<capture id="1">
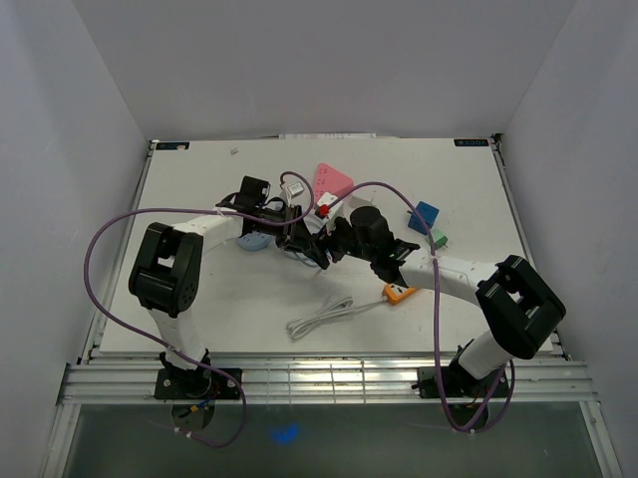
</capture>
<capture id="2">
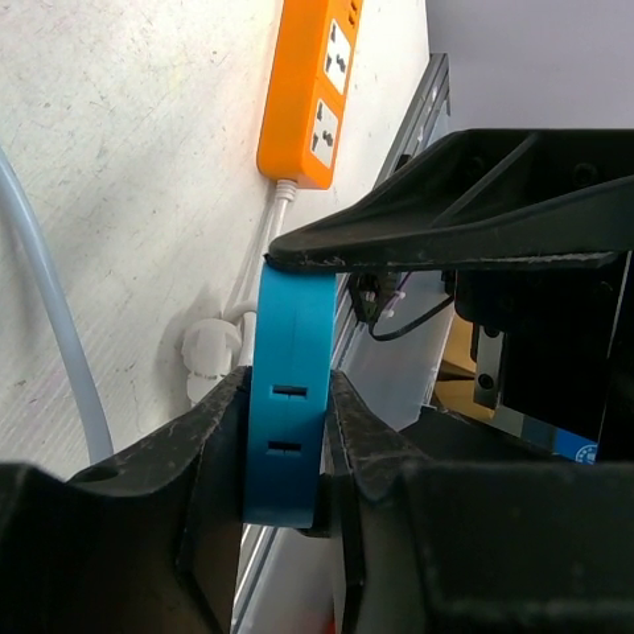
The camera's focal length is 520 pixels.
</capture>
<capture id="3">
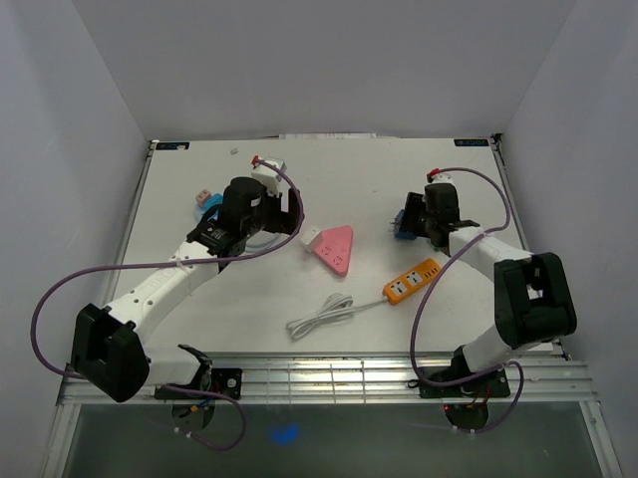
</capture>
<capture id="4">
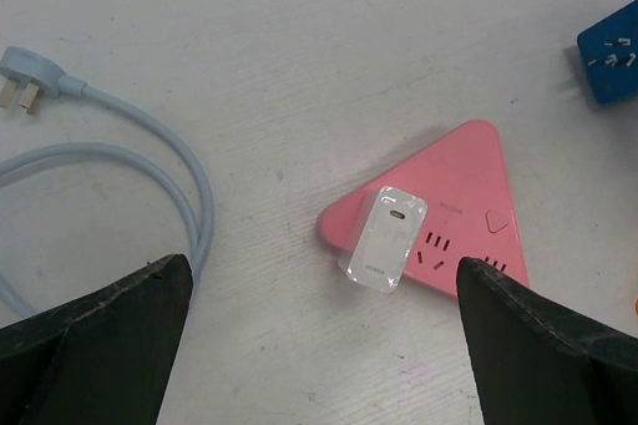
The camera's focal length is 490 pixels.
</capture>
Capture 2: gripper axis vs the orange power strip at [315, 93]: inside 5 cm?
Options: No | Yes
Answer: Yes
